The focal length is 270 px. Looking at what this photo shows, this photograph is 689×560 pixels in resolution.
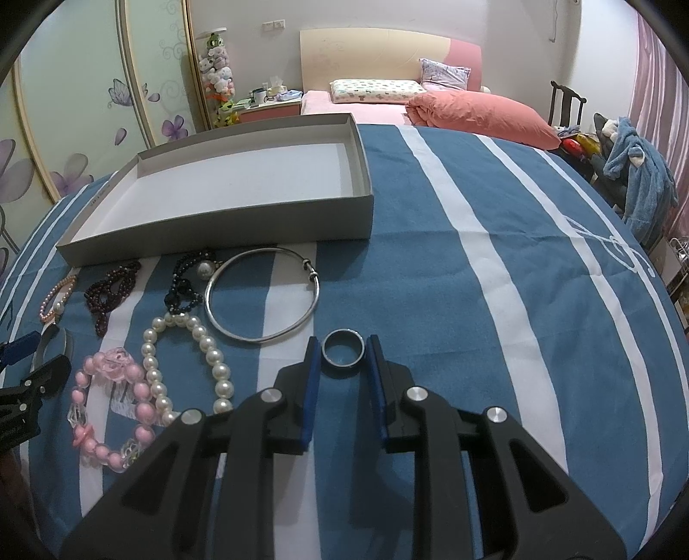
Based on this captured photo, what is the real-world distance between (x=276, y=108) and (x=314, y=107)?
1.151ft

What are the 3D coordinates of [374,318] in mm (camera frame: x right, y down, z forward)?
(17, 20, 140)

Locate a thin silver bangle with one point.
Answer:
(263, 297)

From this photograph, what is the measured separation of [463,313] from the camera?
0.459 ft

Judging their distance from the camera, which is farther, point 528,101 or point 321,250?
point 528,101

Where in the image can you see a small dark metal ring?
(345, 354)

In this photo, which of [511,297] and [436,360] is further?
[511,297]

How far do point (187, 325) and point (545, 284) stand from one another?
237 millimetres

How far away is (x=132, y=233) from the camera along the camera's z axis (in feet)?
0.497

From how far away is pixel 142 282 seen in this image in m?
0.160

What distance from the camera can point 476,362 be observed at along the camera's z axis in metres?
0.120

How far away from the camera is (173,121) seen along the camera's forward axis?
1.298 metres

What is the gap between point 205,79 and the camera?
4.458 ft

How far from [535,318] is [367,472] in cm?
13.2

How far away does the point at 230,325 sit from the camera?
0.138m

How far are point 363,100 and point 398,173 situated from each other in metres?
1.581

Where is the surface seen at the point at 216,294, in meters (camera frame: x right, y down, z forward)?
(-0.080, 0.008, 0.153)

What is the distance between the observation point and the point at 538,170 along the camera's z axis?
277mm

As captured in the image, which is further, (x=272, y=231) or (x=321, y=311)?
(x=272, y=231)
